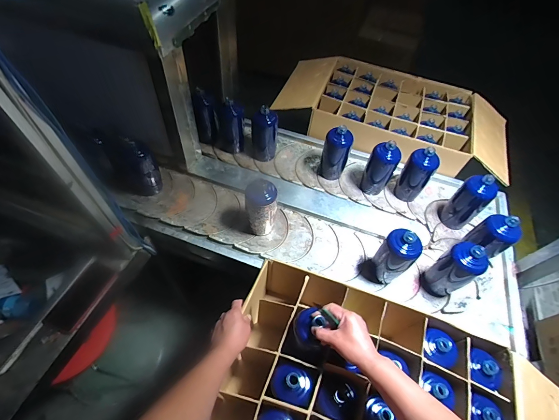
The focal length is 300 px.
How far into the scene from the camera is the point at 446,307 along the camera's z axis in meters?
0.759

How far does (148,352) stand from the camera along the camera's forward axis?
1.263 metres

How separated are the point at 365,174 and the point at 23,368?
1.005m

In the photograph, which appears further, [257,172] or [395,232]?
[257,172]

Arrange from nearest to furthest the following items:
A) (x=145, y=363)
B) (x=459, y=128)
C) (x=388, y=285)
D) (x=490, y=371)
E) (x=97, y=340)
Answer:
(x=490, y=371) < (x=388, y=285) < (x=97, y=340) < (x=459, y=128) < (x=145, y=363)

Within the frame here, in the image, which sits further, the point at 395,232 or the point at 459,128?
the point at 459,128

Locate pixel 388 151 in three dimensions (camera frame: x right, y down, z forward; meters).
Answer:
(0.313, -0.167, 0.854)

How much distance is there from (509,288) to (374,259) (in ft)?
1.242

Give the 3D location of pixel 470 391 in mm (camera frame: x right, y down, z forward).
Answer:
(366, 348, 570)

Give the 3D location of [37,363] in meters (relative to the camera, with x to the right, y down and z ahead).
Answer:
(-0.522, 0.331, 0.643)

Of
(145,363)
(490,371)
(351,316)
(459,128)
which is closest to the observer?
(351,316)

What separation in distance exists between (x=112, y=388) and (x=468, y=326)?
4.233 feet

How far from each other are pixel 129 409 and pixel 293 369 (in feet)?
3.270

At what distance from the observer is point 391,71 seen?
1165 mm

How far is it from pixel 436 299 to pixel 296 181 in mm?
518

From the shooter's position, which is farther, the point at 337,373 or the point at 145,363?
the point at 145,363

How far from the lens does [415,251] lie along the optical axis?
677 millimetres

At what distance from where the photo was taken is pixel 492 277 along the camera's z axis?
818 mm

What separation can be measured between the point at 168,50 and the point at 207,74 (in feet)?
0.901

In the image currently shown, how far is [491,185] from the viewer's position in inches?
31.40

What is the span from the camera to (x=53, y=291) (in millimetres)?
853

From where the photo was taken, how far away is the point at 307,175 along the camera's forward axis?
0.991 m

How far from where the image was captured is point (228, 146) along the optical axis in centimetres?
101.4
